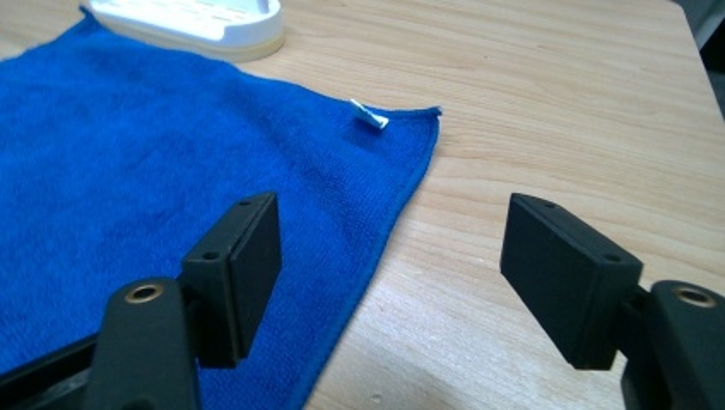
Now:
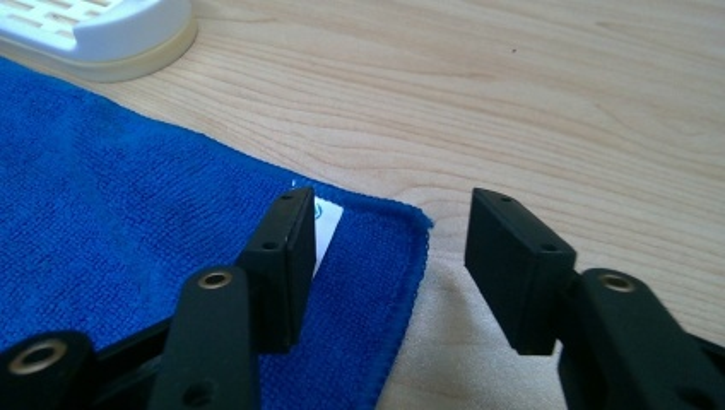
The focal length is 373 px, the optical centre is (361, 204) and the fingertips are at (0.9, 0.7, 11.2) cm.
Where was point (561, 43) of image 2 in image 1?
[515, 54]
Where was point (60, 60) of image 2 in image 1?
[207, 47]
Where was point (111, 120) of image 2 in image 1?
[244, 76]
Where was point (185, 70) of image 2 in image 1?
[280, 59]
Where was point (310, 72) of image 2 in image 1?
[359, 62]
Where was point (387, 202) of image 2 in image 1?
[415, 114]
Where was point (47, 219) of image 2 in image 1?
[212, 120]
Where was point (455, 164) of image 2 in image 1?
[452, 106]
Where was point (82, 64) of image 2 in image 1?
[221, 49]
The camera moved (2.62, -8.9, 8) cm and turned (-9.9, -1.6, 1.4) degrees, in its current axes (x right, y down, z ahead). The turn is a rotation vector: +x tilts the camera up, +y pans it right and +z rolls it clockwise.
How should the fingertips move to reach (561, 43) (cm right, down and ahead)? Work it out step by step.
Match in image 1: (515, 54)
Lens distortion: small
With the camera's turn undone = (515, 54) rotated by (9.9, 1.6, -1.4) degrees = (538, -34)
Parallax in y = -34 − 43 = -77 px
Pixels from centre = -34 − 204 = -238 px
Depth = (focal length × move down − pixels from centre × move ahead) ÷ parallax = (373 × (-8.9) − (-238) × 8) ÷ (-77) = (-3319.7 − (-1904)) ÷ (-77) = -1415.7 ÷ (-77) = 18.4 cm
Right of the camera = (x − centre x) × depth ÷ focal length = (561 − 361) × 18.4 ÷ 373 = 9.9 cm
Down from the camera = (y − centre y) × depth ÷ focal length = (43 − 204) × 18.4 ÷ 373 = -7.9 cm
From the fingertips = (right, down, depth) − fingertips = (9.9, -7.9, 18.4) − (0.9, 0.7, 11.2) = (9.0, -8.6, 7.2) cm
Would the fingertips close on that exact spot? no
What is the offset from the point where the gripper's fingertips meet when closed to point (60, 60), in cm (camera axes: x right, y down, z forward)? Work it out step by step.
Match in image 1: (207, 47)
Lens distortion: small
With the camera's turn undone = (207, 47) rotated by (9.9, 1.6, -1.4) degrees = (200, -29)
Parallax in x = 200 − 60 = 140 px
Pixels from centre = 200 − 361 = -161 px
Depth = (focal length × move right − pixels from centre × move ahead) ÷ parallax = (373 × 2.62 − (-161) × 8) ÷ 140 = (977.26 − (-1288)) ÷ 140 = 2265.26 ÷ 140 = 16.2 cm
Right of the camera = (x − centre x) × depth ÷ focal length = (60 − 361) × 16.2 ÷ 373 = -13.1 cm
Down from the camera = (y − centre y) × depth ÷ focal length = (60 − 204) × 16.2 ÷ 373 = -6.3 cm
From the fingertips = (right, down, depth) − fingertips = (-13.1, -6.3, 16.2) − (0.9, 0.7, 11.2) = (-14.0, -7.0, 5.0) cm
Would the fingertips close on that exact spot? no
